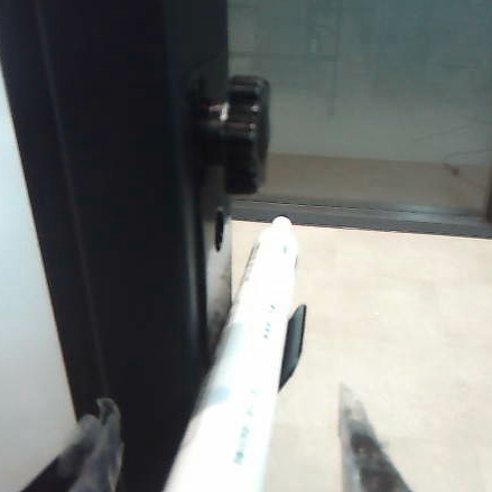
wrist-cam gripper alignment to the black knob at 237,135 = right: 0 centimeters and up: 5 centimeters
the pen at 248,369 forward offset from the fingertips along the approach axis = 1 centimeter
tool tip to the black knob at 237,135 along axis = 2 centimeters
